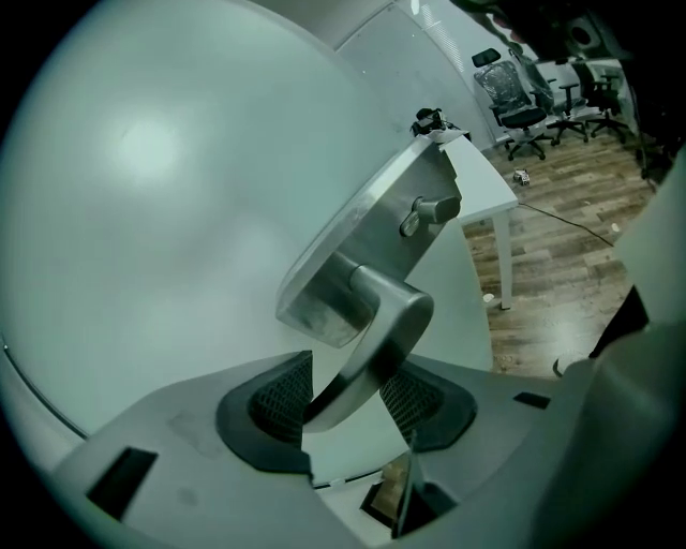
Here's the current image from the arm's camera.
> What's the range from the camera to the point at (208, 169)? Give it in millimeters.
Approx. 388 mm
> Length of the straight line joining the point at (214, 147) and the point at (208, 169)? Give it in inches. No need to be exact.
Approx. 4 in
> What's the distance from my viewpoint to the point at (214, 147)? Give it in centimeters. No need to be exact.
Approx. 40 cm
